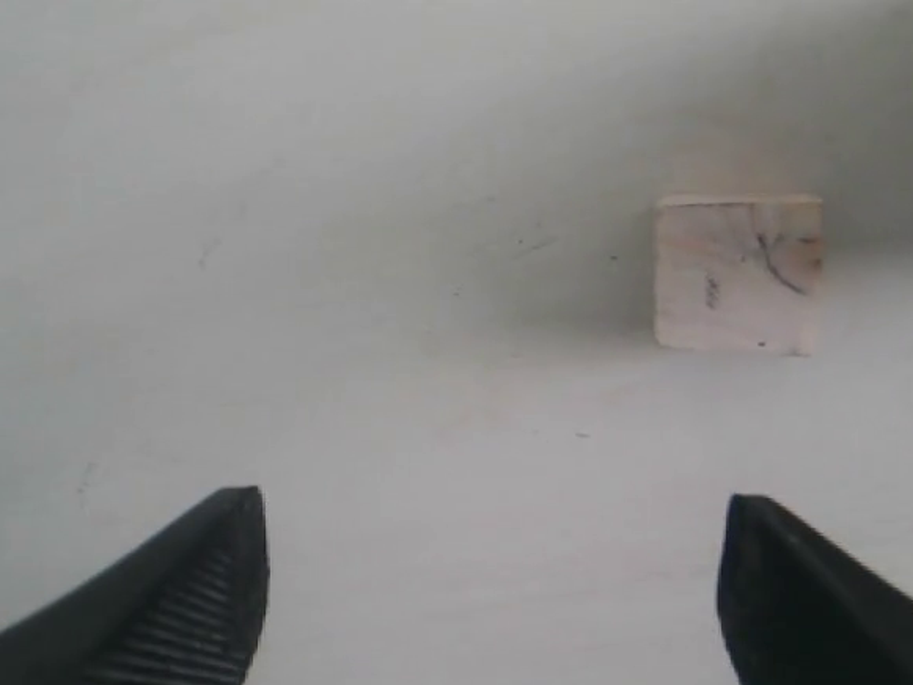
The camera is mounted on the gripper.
Along the viewing direction, how far away is the large pale wood cube at (739, 258) in cm?
19.6

Could a parallel gripper set to 6 cm close around the large pale wood cube at (739, 258)? Reply YES or NO.
YES

